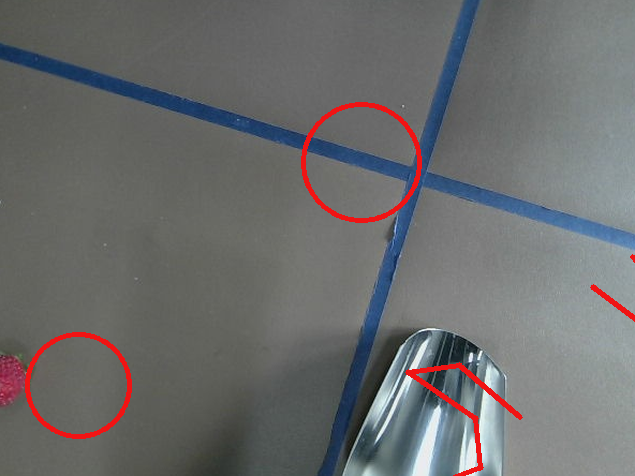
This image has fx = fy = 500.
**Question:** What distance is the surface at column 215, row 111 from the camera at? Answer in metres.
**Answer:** 0.326 metres.

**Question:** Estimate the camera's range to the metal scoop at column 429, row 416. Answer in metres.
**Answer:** 0.316 metres.

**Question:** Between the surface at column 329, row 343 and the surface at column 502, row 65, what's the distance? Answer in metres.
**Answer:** 0.217 metres.

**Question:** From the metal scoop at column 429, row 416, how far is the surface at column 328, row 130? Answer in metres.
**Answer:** 0.196 metres.

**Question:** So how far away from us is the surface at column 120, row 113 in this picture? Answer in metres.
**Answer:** 0.326 metres.

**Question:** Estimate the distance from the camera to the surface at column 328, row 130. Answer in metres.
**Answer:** 0.326 metres.

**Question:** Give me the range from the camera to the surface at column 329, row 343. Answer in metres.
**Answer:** 0.333 metres.

